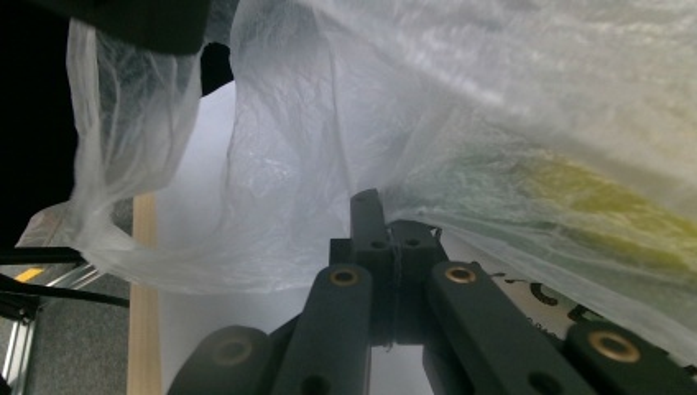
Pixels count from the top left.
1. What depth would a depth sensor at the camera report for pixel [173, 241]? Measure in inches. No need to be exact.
about 9 inches
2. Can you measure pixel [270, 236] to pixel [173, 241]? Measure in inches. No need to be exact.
about 3 inches
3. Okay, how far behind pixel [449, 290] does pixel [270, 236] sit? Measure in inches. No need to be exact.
about 5 inches
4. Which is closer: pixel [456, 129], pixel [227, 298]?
pixel [456, 129]
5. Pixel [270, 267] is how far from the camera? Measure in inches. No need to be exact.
about 7 inches
